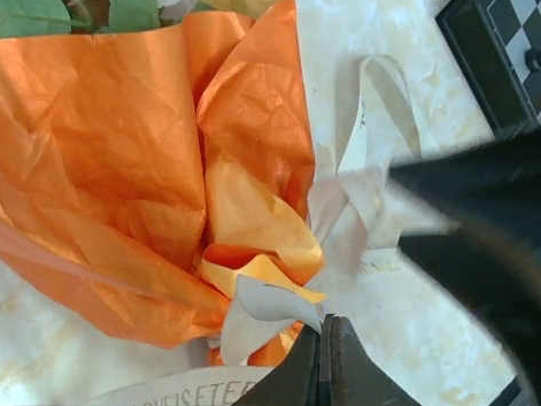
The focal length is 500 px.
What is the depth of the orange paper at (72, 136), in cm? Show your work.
Physical size ≈ 12.1 cm
Opposite edges: (65, 36), (85, 318)
Apparent size = sqrt((85 - 65)^2 + (318 - 36)^2) = 283 px
Distance from the camera = focal length * physical size / apparent size = 500 * 12.1 / 283 = 21.4 cm
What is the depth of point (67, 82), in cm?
19.2
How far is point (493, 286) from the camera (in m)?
0.26
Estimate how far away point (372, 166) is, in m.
0.38
